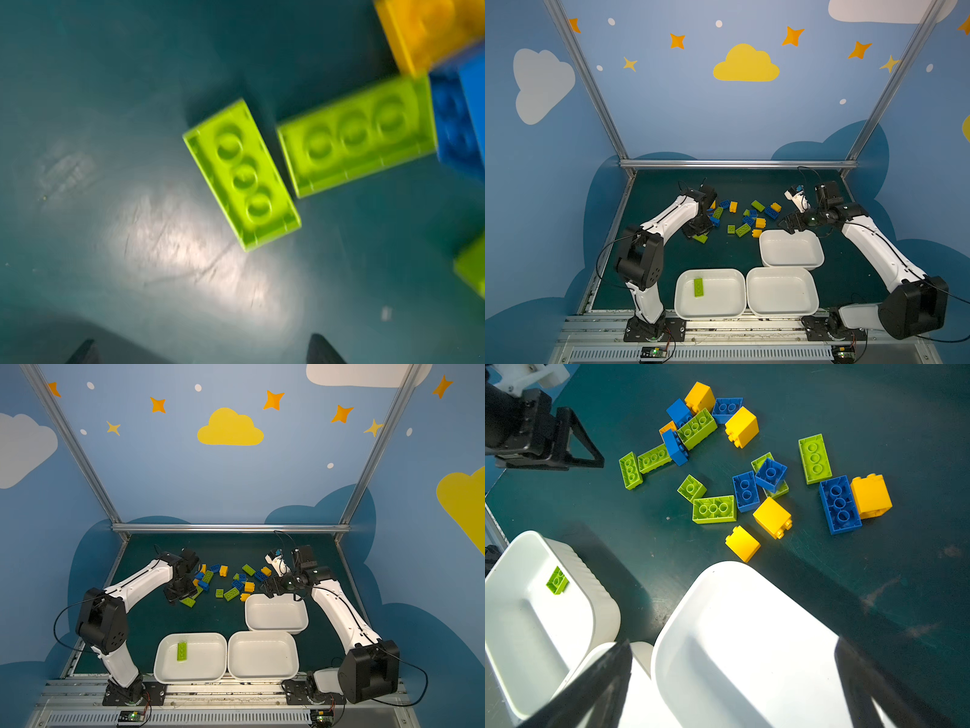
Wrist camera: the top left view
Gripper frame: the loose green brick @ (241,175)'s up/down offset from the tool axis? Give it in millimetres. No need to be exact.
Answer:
18 up
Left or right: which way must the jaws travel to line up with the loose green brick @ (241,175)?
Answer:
right
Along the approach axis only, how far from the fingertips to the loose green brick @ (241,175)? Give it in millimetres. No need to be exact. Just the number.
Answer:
71
